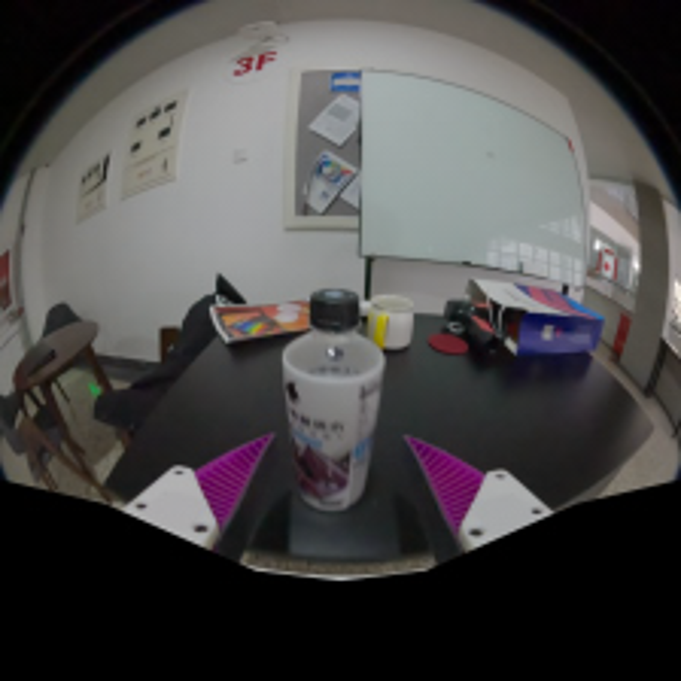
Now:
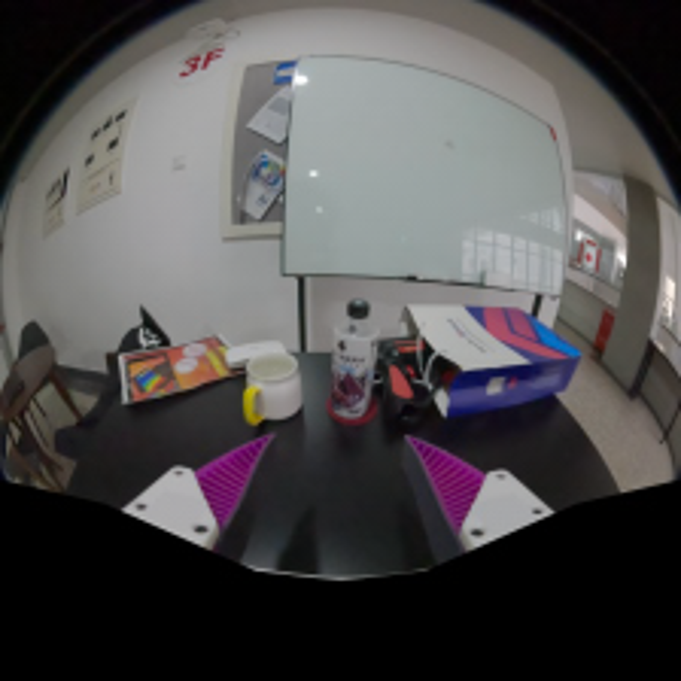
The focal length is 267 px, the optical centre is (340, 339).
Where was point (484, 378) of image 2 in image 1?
[540, 324]
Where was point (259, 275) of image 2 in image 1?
[319, 264]
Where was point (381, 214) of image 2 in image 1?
[441, 209]
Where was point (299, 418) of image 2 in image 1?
[407, 351]
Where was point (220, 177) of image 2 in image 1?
[284, 172]
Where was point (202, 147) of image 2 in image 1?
[264, 143]
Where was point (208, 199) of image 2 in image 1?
[271, 191]
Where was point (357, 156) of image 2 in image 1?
[420, 160]
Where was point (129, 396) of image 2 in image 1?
[230, 337]
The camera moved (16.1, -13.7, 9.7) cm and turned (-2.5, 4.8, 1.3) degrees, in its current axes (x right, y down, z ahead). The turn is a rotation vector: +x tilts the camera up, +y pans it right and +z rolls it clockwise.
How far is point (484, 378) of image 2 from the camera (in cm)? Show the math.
Match in image 1: (540, 324)
Lens distortion: too large to triangulate
Depth by eye ≈ 42.2 cm
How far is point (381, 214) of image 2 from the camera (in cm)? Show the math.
Match in image 1: (441, 209)
Lens distortion: too large to triangulate
Depth by eye ≈ 75.7 cm
